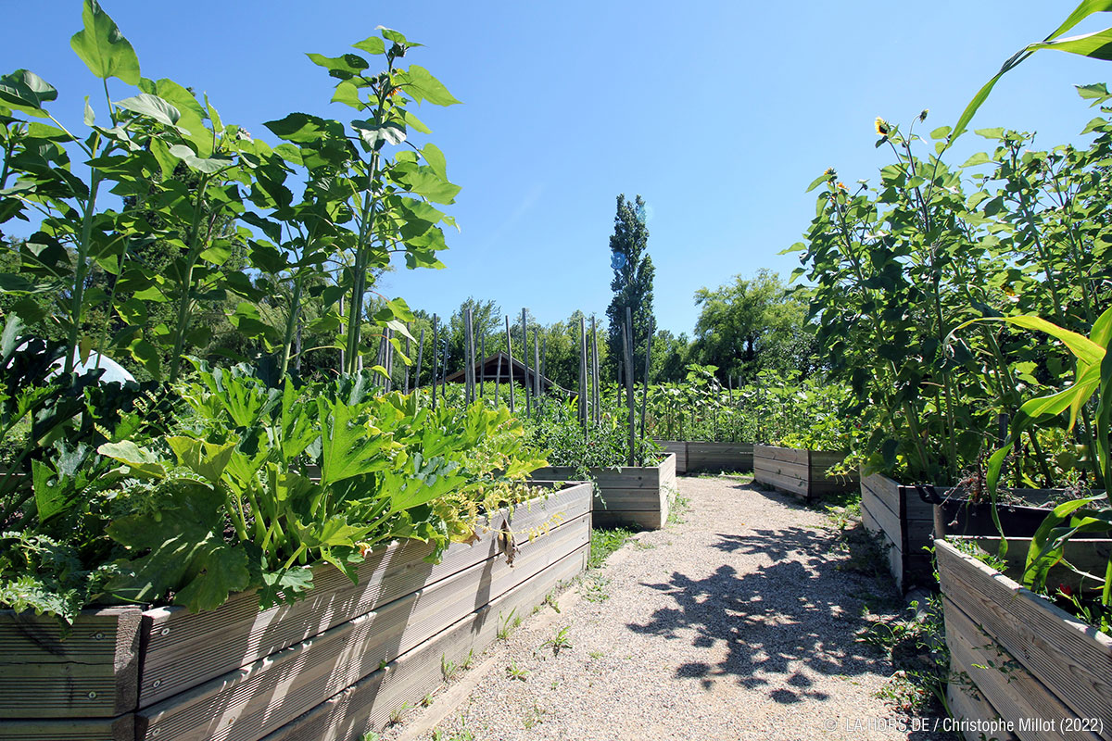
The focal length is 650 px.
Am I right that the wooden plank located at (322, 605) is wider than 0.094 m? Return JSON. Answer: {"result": true}
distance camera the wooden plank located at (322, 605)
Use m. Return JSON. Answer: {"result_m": 2.72}
